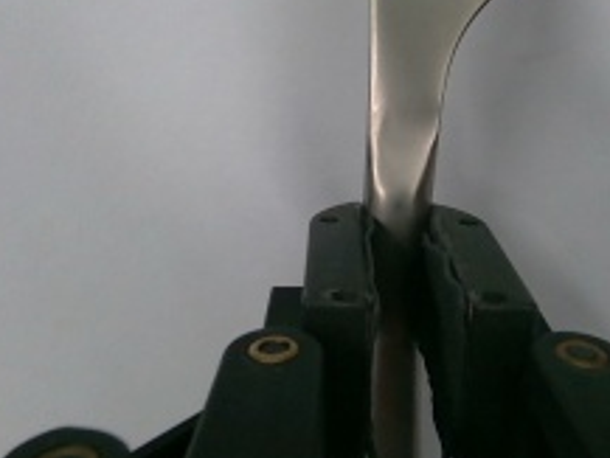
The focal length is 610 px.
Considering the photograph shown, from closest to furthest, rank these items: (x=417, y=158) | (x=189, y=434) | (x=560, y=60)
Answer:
(x=189, y=434) → (x=417, y=158) → (x=560, y=60)

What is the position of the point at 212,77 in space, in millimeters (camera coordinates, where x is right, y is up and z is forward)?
(-21, 34, 138)

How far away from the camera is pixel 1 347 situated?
5.50 inches

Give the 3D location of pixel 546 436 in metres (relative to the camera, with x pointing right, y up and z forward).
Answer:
(0.025, -0.021, 0.062)

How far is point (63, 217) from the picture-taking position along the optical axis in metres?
0.139

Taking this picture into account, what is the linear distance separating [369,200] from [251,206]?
0.162ft

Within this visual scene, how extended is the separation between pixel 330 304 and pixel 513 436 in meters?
0.027

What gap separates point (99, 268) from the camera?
13.8 cm

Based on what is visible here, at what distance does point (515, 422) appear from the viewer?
0.072 metres

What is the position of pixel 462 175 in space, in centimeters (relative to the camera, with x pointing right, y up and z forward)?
(3.4, 1.2, 13.2)

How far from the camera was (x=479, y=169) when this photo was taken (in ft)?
0.431

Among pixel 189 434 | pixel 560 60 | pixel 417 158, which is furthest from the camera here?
pixel 560 60

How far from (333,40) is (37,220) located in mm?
78

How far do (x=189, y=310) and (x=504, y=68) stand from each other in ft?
0.286

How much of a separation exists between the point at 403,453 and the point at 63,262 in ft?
0.285

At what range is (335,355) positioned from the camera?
7.4cm

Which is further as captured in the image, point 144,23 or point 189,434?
point 144,23

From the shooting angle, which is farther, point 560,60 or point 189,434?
point 560,60

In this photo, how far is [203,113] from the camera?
13.7 centimetres

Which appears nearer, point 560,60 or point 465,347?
point 465,347

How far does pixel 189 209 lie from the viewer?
0.448 ft

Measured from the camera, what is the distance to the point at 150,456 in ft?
0.207

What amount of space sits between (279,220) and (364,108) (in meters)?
0.031
